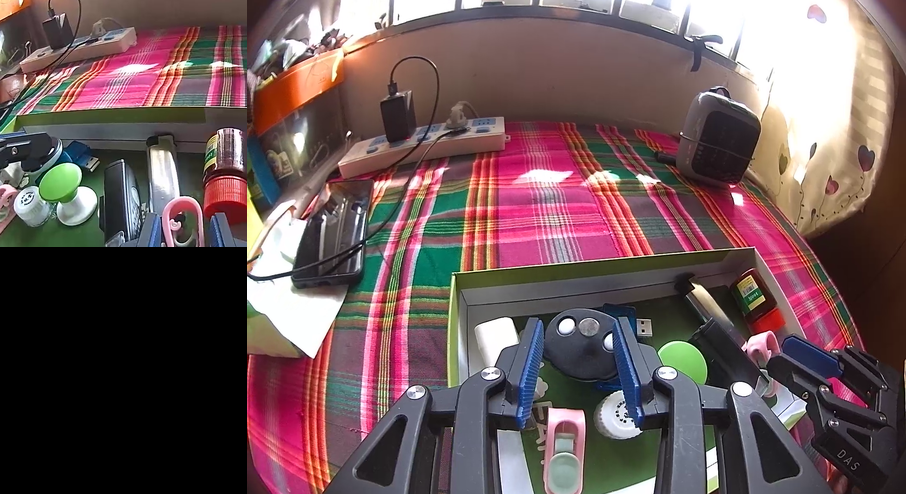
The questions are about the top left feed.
From where the camera sits, does the green-topped knob at (x=64, y=186) lie nearer than the pink hook-shaped clip at (x=199, y=231)?
=> No
What depth does the camera see the white jar at (x=31, y=204) at, in meters? No need to be exact. Leave out the unit.
=> 0.17
Please report the distance between the lens and the open box at (x=135, y=117). Answer in meters. No need to be exact. Leave out the unit.
=> 0.20
How much distance separates the camera from the red-capped bottle at (x=227, y=178), in meters? No need to be exact. Leave out the unit.
=> 0.12
